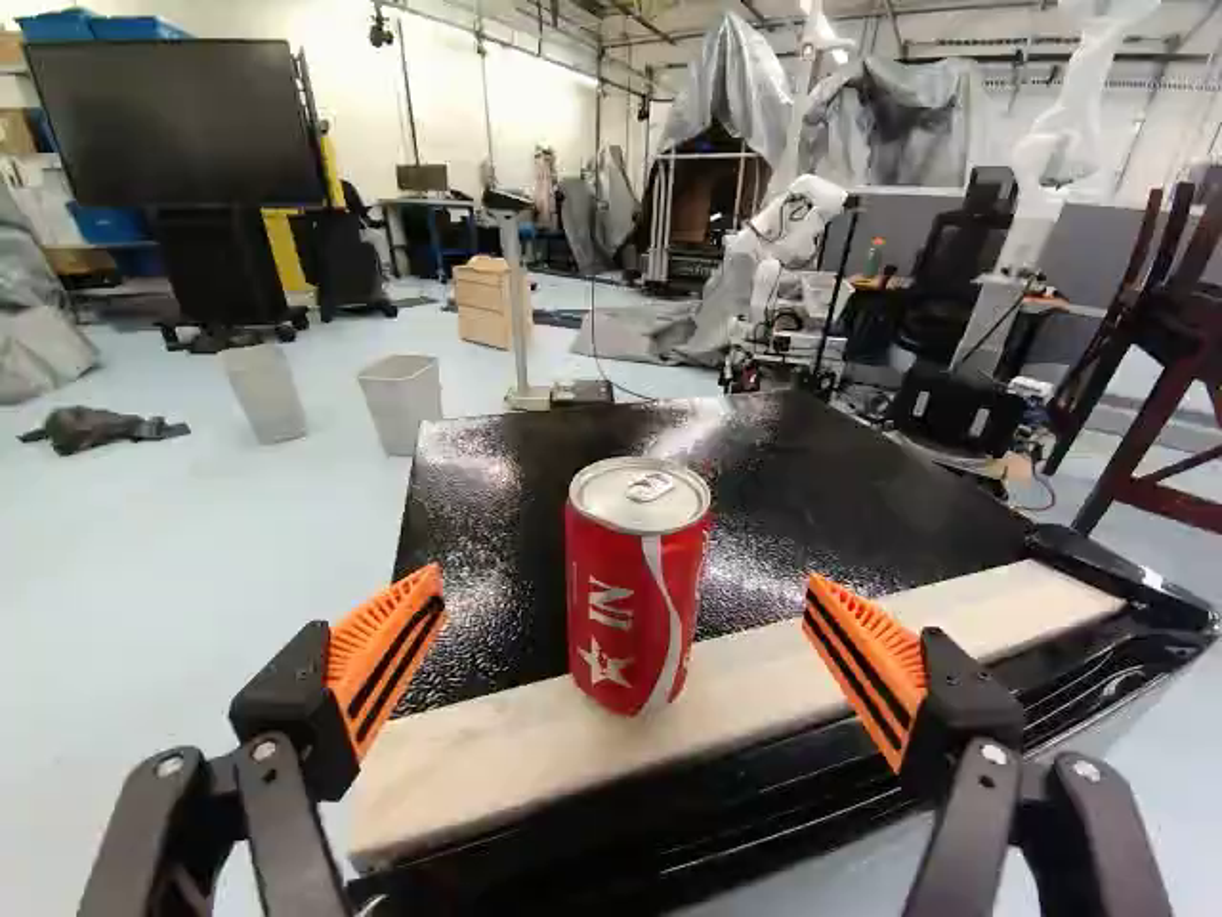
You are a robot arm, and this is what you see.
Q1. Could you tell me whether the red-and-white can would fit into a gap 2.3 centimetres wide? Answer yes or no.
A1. no

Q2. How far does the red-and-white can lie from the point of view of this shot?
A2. From the lens, the red-and-white can is about 15.9 centimetres away.

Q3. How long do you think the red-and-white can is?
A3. The span of the red-and-white can along its longest direction is 11.3 centimetres.

